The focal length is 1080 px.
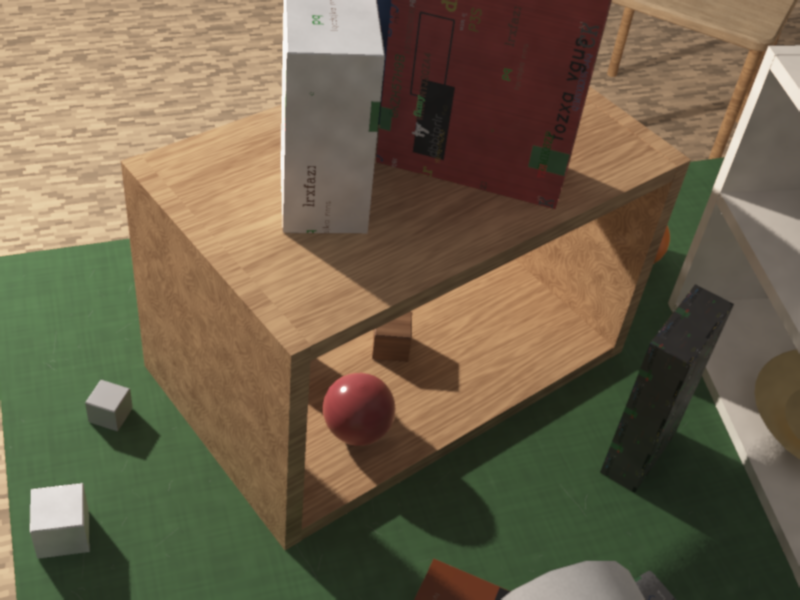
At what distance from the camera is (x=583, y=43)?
779mm

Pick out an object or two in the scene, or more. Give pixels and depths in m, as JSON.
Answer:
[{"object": "cube", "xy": [393, 339], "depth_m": 1.053}]

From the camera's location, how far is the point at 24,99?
273.3 centimetres

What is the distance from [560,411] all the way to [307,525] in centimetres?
29.0

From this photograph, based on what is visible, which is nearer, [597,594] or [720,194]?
[597,594]

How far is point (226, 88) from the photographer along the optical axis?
2.846m

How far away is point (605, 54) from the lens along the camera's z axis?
313.6cm

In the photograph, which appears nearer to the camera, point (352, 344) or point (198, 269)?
point (198, 269)

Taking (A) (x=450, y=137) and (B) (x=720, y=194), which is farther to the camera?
(B) (x=720, y=194)

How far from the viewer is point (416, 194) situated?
2.910 ft

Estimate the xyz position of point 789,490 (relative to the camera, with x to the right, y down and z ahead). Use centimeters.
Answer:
(36.7, 18.0, 101.5)

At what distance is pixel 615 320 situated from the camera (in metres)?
1.099

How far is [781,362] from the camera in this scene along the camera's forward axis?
3.621ft

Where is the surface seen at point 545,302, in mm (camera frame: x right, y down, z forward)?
(156, 3, 1155)

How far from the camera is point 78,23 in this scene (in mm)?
2993

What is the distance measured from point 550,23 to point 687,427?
0.477 m

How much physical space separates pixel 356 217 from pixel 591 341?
1.262ft

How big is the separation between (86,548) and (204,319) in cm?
22.7
